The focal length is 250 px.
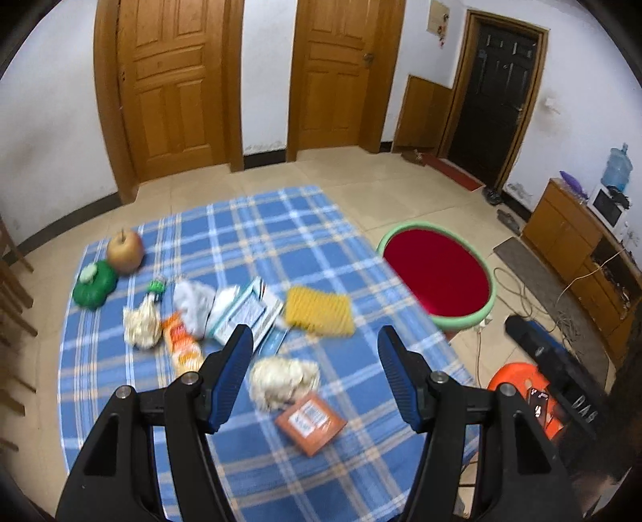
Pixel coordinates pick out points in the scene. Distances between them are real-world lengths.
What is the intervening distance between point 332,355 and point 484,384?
90.0 centimetres

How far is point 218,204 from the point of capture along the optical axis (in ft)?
1.507

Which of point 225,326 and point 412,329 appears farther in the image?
point 412,329

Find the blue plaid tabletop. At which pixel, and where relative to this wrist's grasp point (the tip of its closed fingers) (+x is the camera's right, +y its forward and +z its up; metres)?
[281,225], offset (-0.066, 0.298, 0.106)

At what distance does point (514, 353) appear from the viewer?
84.1cm

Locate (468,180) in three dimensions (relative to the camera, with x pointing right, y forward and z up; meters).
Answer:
(1.600, 2.177, 0.909)

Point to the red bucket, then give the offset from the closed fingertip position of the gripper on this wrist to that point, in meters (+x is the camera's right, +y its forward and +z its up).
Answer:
[437, 276], offset (0.290, 0.424, 0.007)

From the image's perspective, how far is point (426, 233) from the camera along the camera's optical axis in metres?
0.495

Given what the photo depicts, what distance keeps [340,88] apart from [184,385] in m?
2.364

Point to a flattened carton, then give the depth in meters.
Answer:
(249,311), 0.262 meters

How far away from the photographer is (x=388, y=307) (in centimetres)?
32.5

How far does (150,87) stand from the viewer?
1093 millimetres

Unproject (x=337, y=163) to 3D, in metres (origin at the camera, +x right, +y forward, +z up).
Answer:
(0.159, 1.960, 0.860)

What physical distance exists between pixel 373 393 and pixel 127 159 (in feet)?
6.795

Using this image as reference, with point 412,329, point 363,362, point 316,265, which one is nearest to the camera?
point 363,362

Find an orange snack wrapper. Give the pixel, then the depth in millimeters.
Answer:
[183,345], 235 millimeters

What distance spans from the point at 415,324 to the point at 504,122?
2708mm

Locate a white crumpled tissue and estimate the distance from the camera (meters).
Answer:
(192, 301), 0.230 meters

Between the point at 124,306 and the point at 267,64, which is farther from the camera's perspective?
the point at 267,64

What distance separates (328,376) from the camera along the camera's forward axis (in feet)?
0.830

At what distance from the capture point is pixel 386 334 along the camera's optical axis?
107 mm

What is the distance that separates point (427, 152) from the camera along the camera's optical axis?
2.514m

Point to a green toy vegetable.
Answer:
(94, 284)
